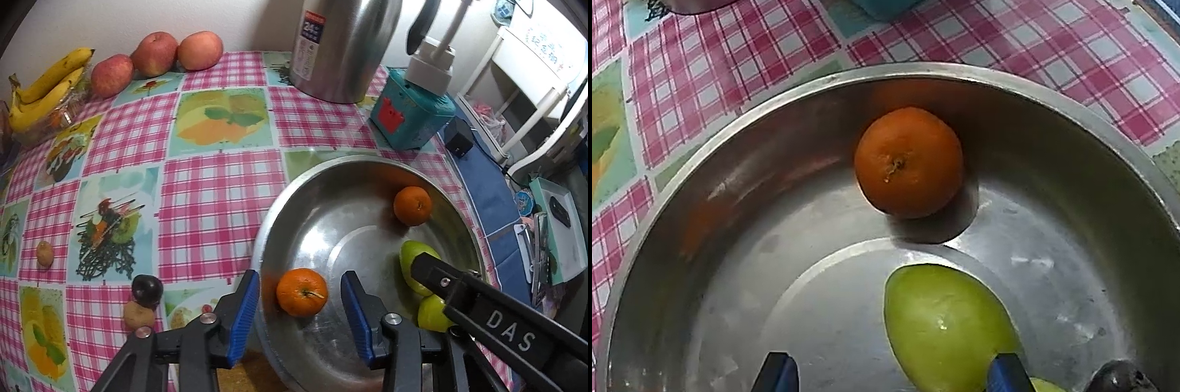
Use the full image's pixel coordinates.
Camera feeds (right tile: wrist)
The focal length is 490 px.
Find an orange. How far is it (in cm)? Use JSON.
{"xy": [909, 163], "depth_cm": 16.4}
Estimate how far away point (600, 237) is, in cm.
23.9
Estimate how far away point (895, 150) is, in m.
0.17
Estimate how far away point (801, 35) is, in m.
0.24
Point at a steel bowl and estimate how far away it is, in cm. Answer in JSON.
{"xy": [1160, 187], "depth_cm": 13.9}
